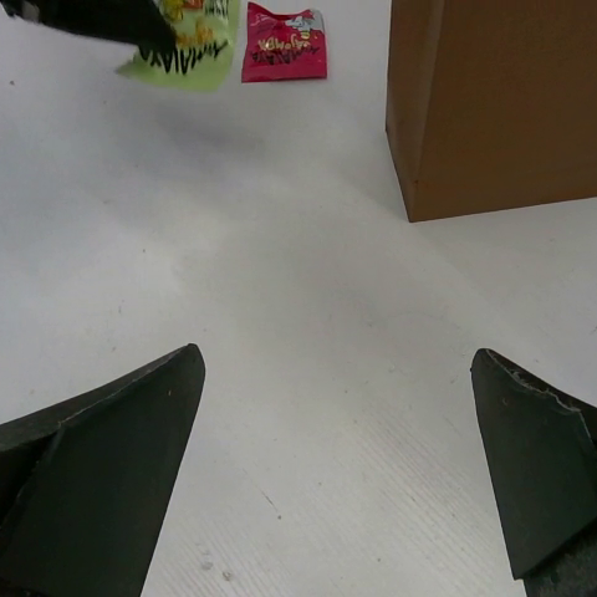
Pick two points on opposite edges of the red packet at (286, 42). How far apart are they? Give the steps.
Physical size ≈ 8.3 cm
Edge pixels: (248, 42), (325, 42)
Size in the image = 325 - 248 = 77 px
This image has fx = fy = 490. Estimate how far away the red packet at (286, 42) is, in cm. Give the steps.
Depth = focal length * physical size / size in the image = 490 * 8.3 / 77 = 52.8 cm
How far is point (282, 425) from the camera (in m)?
0.36
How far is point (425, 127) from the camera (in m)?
0.33
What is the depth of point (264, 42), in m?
0.51
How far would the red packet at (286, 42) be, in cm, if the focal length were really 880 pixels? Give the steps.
Depth = focal length * physical size / size in the image = 880 * 8.3 / 77 = 94.9 cm
